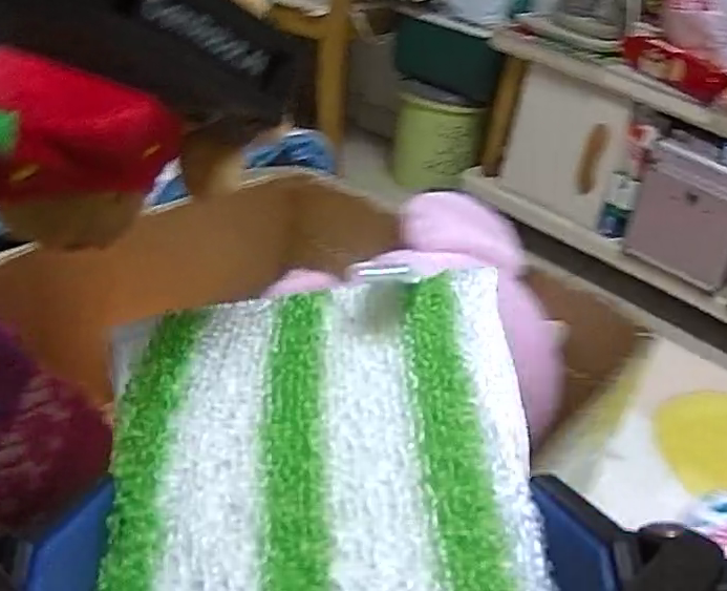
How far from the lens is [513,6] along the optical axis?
1.54 meters

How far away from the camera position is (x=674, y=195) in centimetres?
126.1

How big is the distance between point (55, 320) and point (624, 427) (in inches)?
11.77

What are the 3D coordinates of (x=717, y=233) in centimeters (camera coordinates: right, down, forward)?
(60.1, -10.5, 122.3)

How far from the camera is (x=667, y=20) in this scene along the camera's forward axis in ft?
4.08

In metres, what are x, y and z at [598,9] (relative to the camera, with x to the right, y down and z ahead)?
(0.460, -0.553, 1.392)

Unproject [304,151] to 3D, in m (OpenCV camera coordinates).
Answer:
(-0.048, -0.118, 0.629)

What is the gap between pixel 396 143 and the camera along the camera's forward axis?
1722 mm

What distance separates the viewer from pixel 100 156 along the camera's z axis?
0.442ft

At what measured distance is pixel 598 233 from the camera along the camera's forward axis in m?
1.41

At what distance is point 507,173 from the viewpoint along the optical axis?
1.51m

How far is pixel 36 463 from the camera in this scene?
0.24 metres

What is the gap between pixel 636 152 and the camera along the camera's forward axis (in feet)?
4.30
